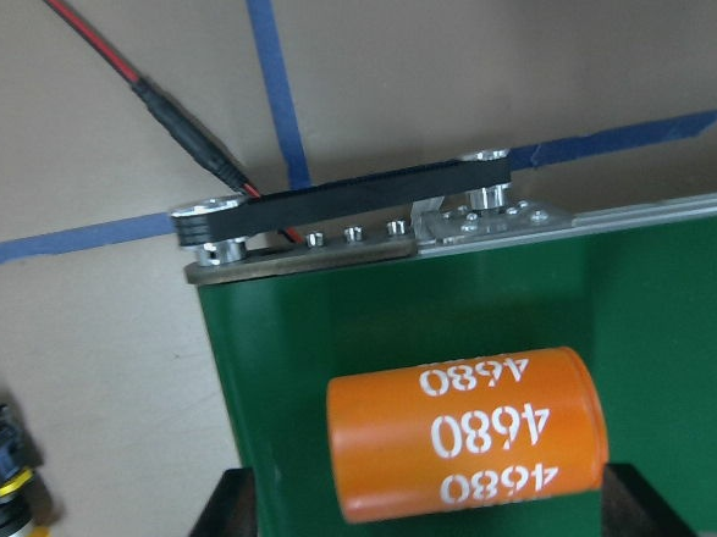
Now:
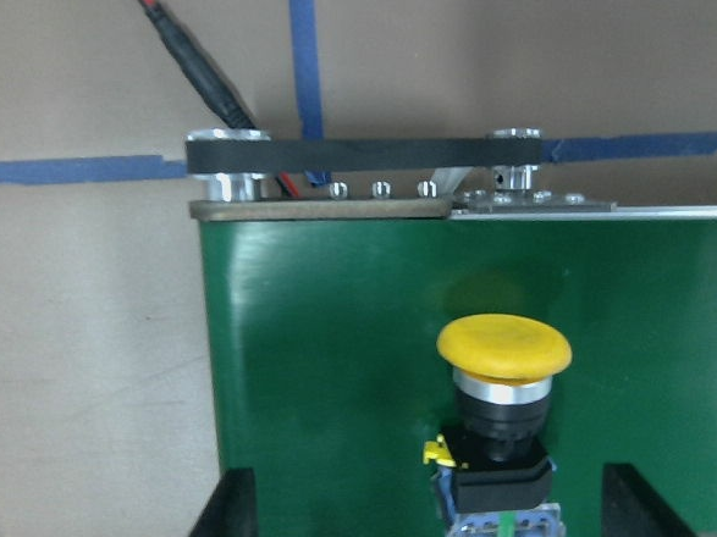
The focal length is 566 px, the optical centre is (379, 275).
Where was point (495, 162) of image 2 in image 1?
[464, 189]
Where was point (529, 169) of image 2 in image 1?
[500, 188]
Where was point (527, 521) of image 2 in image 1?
moved
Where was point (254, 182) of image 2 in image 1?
[238, 245]
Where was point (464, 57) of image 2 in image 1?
[432, 80]
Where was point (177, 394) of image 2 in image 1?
[214, 420]
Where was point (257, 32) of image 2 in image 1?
[233, 88]
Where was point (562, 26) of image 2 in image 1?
[525, 34]
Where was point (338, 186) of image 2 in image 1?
[314, 236]
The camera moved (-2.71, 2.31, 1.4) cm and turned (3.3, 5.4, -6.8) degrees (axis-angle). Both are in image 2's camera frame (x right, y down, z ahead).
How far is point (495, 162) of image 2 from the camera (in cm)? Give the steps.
Match in image 1: (464, 189)
Lens distortion: small
Without the rotation = (464, 189) rotated by (-3.3, -5.4, 6.8) degrees = (417, 230)
Disparity in x = 417 - 495 = -78 px
Pixels from centre = 417 - 379 = 38 px
Depth = (focal length * move right - pixels from centre * move ahead) / disparity = (566 * (-2.71) - 38 * 1.4) / (-78) = (-1533.86 - 53.2) / (-78) = -1587.06 / (-78) = 20.3 cm
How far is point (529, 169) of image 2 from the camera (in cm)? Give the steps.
Match in image 1: (500, 188)
Lens distortion: small
Without the rotation = (500, 188) rotated by (-3.3, -5.4, 6.8) degrees = (452, 234)
Disparity in x = 452 - 529 = -77 px
Pixels from centre = 452 - 379 = 73 px
Depth = (focal length * move right - pixels from centre * move ahead) / disparity = (566 * (-2.71) - 73 * 1.4) / (-77) = (-1533.86 - 102.2) / (-77) = -1636.06 / (-77) = 21.2 cm
